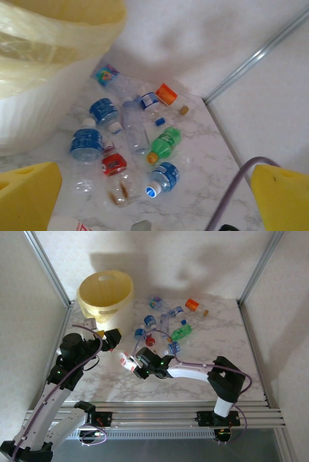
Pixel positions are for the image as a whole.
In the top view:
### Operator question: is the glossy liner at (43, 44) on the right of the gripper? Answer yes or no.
No

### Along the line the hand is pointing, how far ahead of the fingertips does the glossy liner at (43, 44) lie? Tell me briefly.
11.4 centimeters or so.

